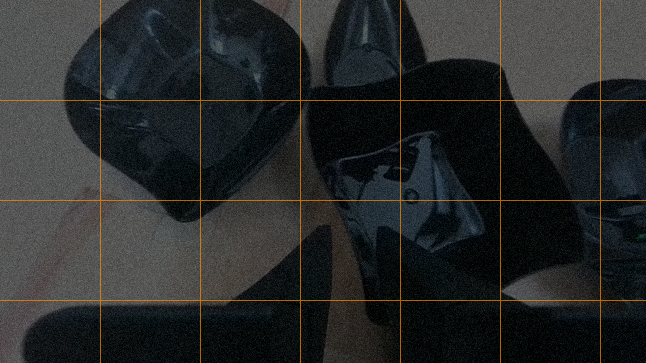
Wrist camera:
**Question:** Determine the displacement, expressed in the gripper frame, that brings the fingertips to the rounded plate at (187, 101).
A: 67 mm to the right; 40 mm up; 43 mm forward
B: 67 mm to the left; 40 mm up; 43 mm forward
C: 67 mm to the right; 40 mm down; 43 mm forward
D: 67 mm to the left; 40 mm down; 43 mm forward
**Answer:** B

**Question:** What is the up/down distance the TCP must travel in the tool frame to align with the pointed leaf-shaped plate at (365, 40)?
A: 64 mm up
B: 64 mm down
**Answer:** A

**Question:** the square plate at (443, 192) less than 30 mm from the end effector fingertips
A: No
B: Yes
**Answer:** A

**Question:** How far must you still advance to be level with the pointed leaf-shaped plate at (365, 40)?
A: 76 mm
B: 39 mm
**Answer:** A

